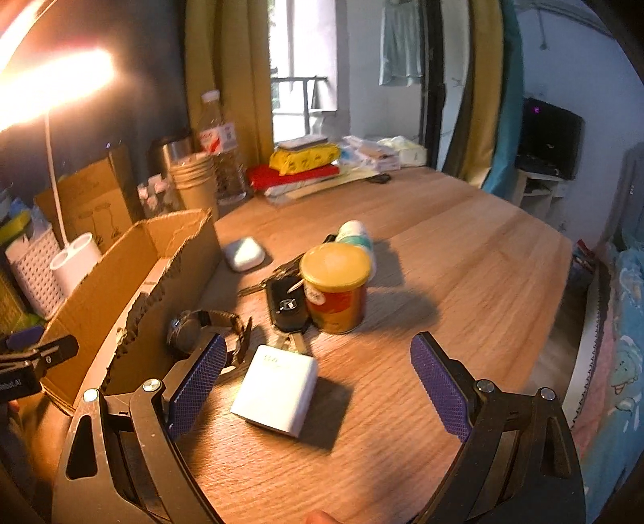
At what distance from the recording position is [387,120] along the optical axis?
2.22 meters

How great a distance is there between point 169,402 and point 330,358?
151 mm

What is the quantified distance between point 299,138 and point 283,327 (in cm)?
40.6

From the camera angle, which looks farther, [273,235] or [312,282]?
[273,235]

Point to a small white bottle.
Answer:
(356, 238)

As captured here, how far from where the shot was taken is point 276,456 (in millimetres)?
130

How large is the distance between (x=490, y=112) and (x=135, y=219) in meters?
1.21

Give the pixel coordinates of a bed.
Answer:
(620, 323)

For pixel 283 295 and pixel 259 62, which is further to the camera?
pixel 259 62

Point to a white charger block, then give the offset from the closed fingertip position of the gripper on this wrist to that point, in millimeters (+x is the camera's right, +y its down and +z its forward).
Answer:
(276, 389), offset (-29, 46, 17)

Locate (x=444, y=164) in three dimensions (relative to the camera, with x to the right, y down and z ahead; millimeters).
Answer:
(593, -463, 990)

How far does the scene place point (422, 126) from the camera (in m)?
0.93

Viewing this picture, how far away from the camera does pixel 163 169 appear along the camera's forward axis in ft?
1.18

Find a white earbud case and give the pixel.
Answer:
[244, 253]

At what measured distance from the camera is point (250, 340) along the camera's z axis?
212 millimetres

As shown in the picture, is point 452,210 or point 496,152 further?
point 496,152

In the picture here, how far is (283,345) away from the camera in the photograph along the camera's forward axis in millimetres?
204

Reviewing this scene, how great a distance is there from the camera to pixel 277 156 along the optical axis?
468mm

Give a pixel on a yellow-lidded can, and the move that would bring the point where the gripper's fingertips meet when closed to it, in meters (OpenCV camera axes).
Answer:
(336, 288), offset (0.012, -0.018, 0.050)

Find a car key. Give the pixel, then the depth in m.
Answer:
(286, 308), 0.221 m

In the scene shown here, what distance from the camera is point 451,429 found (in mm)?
63

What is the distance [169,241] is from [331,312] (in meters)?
0.25

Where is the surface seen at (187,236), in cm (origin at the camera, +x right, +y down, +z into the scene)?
(-17.7, -3.7, 30.1)
